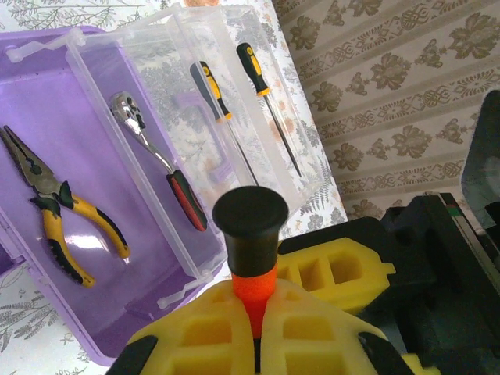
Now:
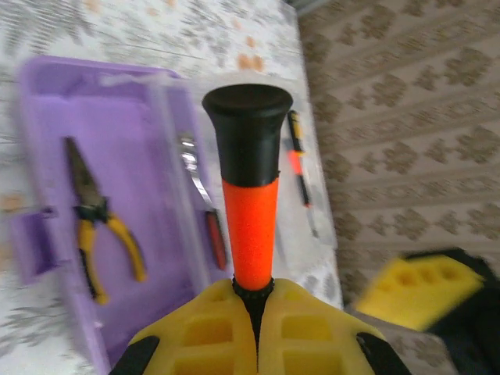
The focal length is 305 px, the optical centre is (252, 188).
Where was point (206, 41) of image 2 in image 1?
out of view
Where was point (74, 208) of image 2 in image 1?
[31, 200]
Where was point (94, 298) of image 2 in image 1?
[81, 283]
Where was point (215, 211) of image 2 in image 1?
[179, 171]
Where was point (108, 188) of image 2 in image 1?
[65, 172]
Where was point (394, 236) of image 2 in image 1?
[396, 158]
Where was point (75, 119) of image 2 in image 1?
[4, 105]
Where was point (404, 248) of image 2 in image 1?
[408, 168]
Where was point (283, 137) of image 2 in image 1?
[242, 76]
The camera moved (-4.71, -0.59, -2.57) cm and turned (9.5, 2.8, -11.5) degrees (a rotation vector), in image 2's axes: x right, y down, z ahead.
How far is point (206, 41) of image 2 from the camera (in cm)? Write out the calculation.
In image 1: out of view, so can't triangulate
Depth by eye ≈ 45.8 cm
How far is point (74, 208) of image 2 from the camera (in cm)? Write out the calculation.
In image 1: (31, 200)
Lens distortion: small
With the camera's turn undone = (31, 200) rotated by (-9.5, -2.8, 11.5) degrees = (2, 204)
Shift in x = 2 - 74 = -72 px
Pixels from centre = 2 - 252 = -250 px
Depth = (focal length * move right - pixels from centre * move ahead) / shift = (305 * (-4.71) - (-250) * (-2.57)) / (-72) = (-1436.55 - 642.5) / (-72) = -2079.05 / (-72) = 28.9 cm
